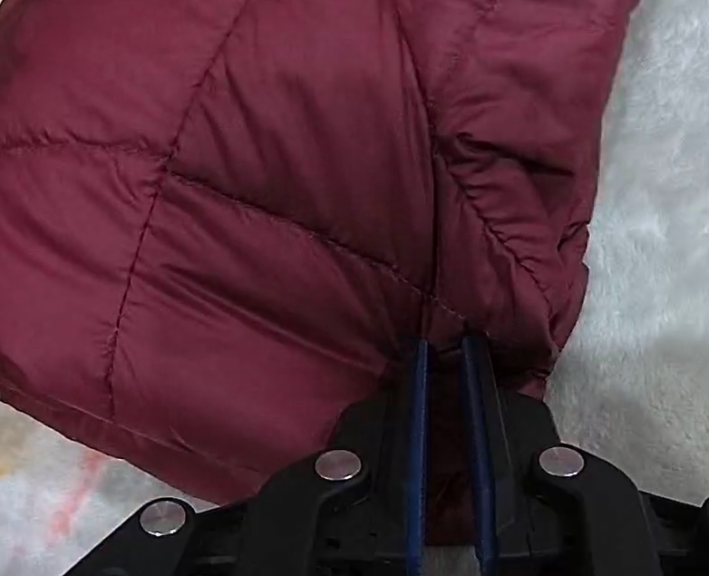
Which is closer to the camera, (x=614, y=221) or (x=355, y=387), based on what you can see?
(x=355, y=387)

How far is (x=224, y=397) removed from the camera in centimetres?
10.9

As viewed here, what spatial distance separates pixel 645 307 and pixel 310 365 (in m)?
0.081

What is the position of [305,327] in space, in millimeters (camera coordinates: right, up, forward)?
(-10, -8, 114)

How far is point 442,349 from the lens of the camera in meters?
0.115

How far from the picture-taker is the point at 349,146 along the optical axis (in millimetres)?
107

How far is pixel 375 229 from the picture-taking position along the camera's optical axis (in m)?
0.110

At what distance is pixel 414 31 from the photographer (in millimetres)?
109

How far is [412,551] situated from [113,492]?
11.8 cm

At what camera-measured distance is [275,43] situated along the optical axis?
0.108 meters

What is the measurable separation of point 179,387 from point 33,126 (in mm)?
74

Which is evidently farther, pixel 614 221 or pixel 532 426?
pixel 614 221

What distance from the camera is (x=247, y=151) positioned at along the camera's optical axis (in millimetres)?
108

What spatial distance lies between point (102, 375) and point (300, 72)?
74 millimetres

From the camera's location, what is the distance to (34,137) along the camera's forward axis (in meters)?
0.118

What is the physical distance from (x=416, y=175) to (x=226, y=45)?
0.050m

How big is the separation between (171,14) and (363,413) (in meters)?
0.098

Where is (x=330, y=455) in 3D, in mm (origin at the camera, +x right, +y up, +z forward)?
(-4, -26, 83)

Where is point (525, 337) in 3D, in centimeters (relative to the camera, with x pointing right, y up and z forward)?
(3.5, -1.1, 11.3)

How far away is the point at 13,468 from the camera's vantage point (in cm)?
16.9

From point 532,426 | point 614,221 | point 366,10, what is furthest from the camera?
point 614,221

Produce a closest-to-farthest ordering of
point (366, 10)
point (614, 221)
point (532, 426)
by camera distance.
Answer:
point (532, 426)
point (366, 10)
point (614, 221)

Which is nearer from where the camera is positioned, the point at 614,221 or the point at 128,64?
the point at 128,64
